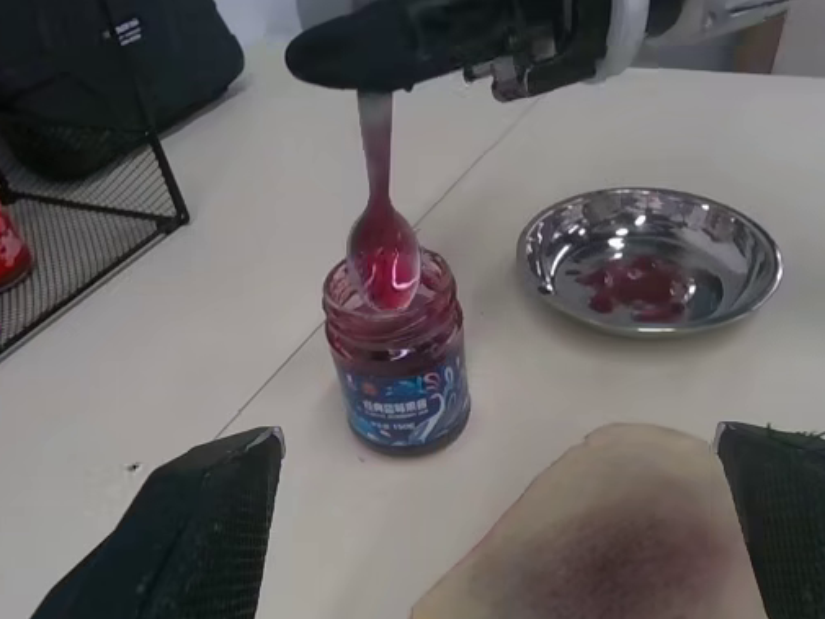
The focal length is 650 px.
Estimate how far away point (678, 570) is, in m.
0.233
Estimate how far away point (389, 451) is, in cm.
29.0
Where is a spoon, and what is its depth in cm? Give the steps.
Pixel: (379, 222)
Edge pixels: (383, 95), (383, 309)
Size in the image = 309 − 95 = 214 px
Physical size ≈ 7.5 cm
Distance = focal length × physical size ÷ size in the image = 650 × 7.5 ÷ 214 = 22.8 cm
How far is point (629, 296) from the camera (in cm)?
35.8
